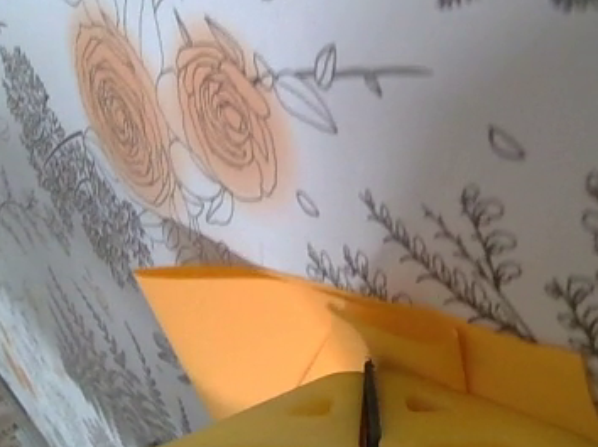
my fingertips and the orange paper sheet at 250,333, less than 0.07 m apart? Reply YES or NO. YES.
